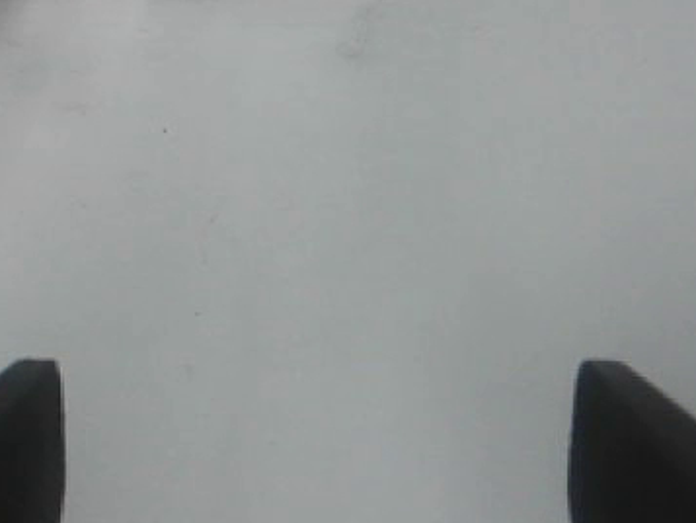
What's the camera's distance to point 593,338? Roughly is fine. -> 40 centimetres
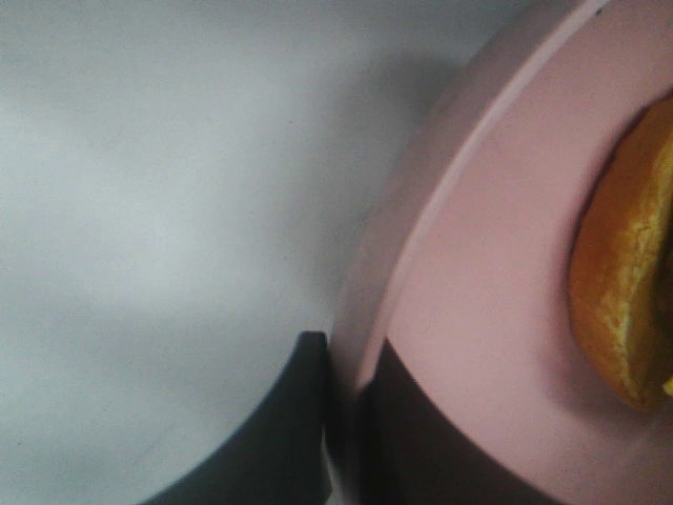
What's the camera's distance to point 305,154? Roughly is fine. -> 21 centimetres
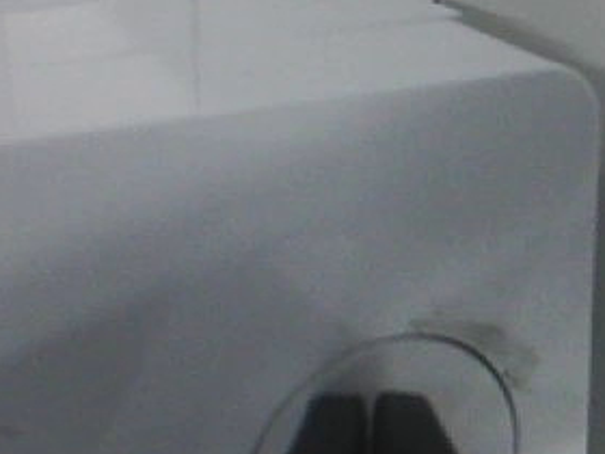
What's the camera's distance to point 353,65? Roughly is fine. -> 12 centimetres
